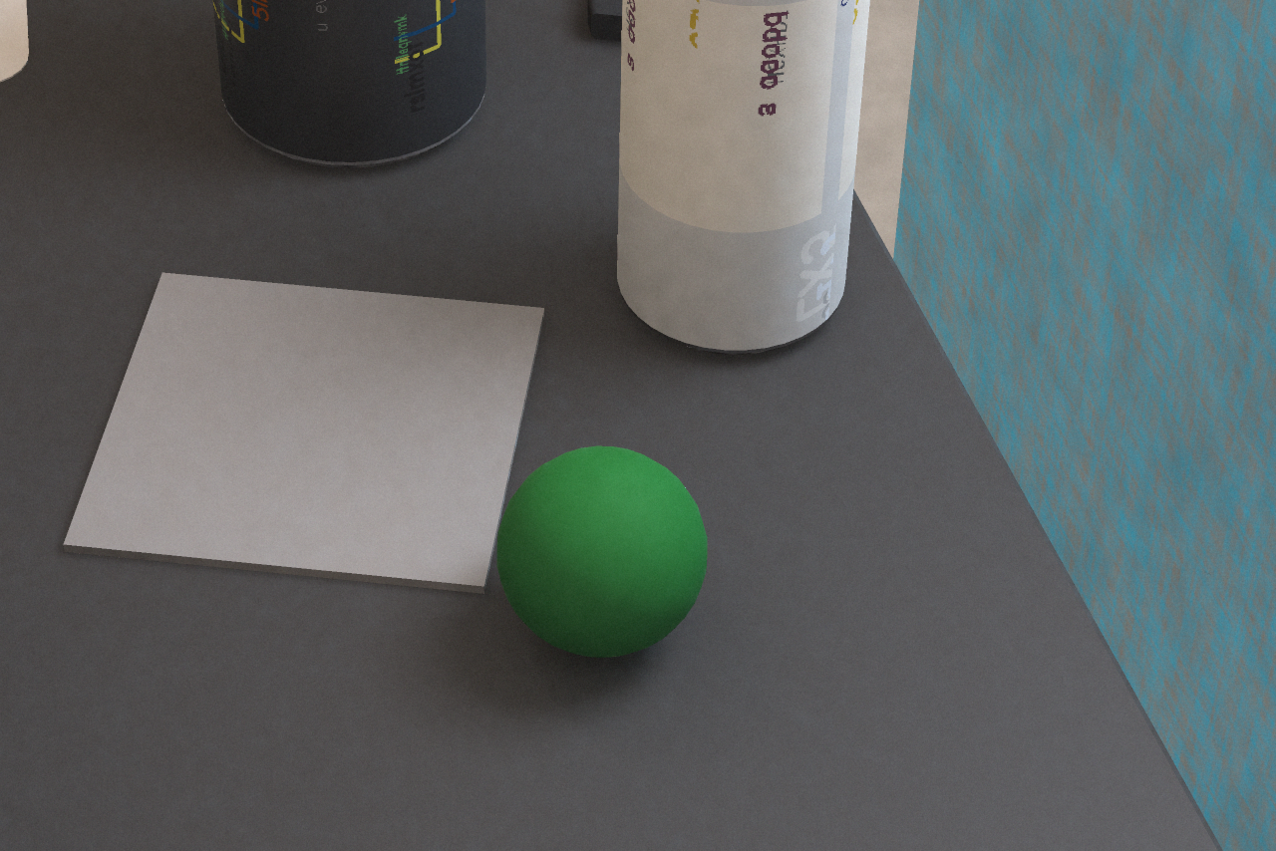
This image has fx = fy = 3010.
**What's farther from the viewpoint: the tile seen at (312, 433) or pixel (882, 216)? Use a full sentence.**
Depth comparison of the tile seen at (312, 433) and pixel (882, 216): the farther is pixel (882, 216).

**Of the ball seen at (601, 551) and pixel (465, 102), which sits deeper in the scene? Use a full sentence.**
Measured from the camera, the farther of the ball seen at (601, 551) and pixel (465, 102) is pixel (465, 102).

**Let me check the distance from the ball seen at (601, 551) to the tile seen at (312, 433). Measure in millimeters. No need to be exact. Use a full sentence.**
The Euclidean distance from the ball seen at (601, 551) to the tile seen at (312, 433) measures 100 mm.

